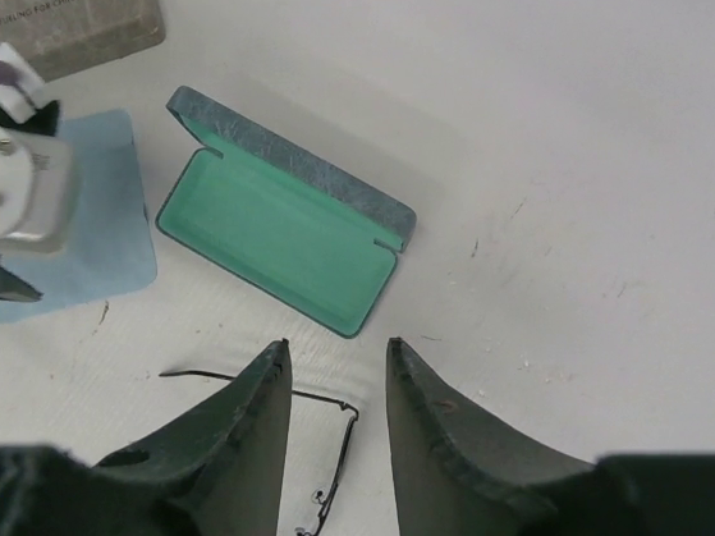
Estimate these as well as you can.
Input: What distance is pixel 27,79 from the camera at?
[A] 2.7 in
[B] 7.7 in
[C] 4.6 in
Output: [B] 7.7 in
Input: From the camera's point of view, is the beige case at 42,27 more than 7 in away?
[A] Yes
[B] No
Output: [A] Yes
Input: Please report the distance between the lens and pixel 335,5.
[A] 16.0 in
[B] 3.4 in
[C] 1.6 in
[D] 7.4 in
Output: [A] 16.0 in
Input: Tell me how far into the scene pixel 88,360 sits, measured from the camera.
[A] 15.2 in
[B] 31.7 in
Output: [A] 15.2 in
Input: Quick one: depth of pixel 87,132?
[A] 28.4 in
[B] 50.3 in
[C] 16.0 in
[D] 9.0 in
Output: [C] 16.0 in
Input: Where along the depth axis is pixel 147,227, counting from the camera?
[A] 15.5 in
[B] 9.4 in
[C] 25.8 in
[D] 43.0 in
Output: [A] 15.5 in
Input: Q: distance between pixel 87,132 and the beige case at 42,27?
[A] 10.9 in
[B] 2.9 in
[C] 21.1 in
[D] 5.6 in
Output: [B] 2.9 in
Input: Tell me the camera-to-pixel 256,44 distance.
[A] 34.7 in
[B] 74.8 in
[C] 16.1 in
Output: [C] 16.1 in
